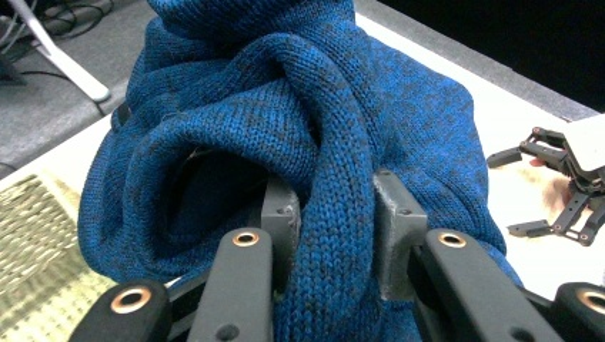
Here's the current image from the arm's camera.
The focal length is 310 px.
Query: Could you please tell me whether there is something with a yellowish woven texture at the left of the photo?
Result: Yes, there is.
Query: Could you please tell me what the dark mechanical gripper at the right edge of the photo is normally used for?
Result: It is normally used for grasping and moving objects.
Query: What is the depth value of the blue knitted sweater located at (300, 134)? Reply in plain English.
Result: Roughly 8.5 centimeters from the viewpoint.
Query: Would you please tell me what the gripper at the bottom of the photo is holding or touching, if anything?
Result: It is gripping a bunched-up piece of blue knitted fabric.
